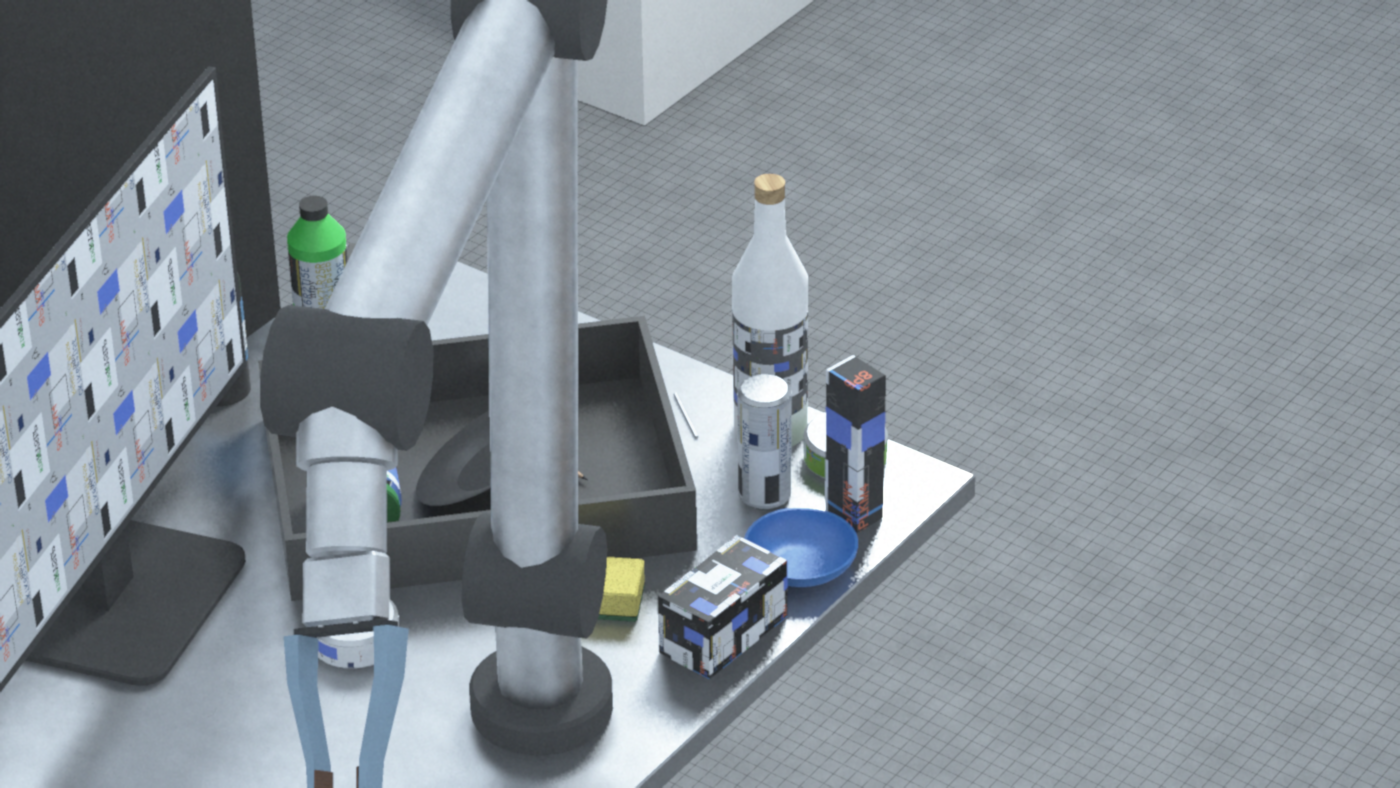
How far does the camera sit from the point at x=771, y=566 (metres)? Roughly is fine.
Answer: 3.6
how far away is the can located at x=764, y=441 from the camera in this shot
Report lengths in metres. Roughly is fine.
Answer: 3.7
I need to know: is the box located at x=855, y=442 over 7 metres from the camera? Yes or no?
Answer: No.
